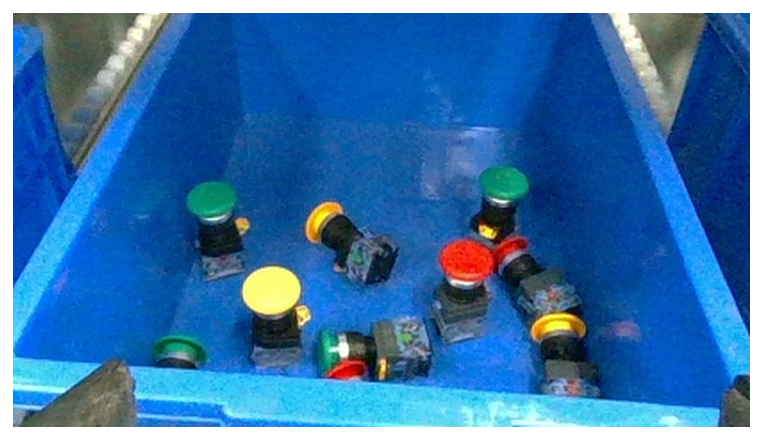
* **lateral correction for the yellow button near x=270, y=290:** Left.
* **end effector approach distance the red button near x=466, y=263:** 36 centimeters.
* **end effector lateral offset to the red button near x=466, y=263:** Right 7 centimeters.
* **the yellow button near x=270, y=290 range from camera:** 49 centimeters.
